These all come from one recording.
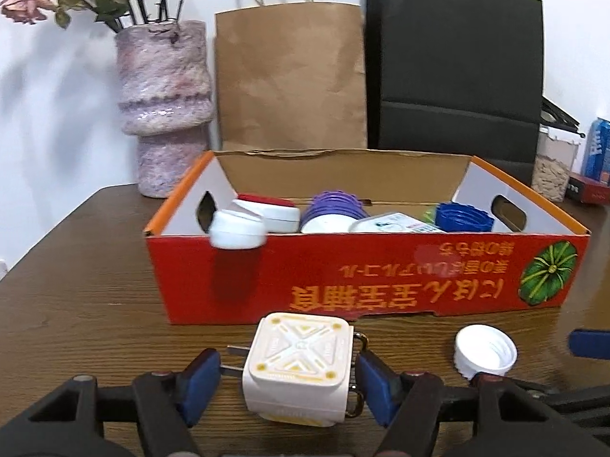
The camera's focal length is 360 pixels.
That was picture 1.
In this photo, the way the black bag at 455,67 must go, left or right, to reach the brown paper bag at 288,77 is left.
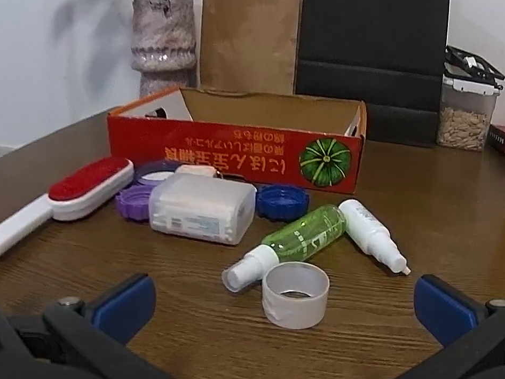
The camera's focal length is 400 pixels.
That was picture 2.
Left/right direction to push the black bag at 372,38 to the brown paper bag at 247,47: left.
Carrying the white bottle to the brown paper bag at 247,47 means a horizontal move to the left in the frame.
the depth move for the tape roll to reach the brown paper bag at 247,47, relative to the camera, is farther
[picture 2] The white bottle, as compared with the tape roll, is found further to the right in the image.
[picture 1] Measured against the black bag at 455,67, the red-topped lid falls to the left in the image.
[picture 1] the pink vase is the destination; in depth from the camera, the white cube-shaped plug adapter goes farther
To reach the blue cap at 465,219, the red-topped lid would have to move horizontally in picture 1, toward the right.
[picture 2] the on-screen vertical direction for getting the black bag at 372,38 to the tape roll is down
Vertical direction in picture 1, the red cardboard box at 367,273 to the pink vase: up.
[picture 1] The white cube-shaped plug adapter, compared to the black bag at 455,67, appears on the left side in the image.
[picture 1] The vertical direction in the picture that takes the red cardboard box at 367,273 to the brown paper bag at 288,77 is up.
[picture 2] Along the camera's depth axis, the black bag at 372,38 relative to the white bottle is farther.
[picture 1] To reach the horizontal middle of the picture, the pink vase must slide right.
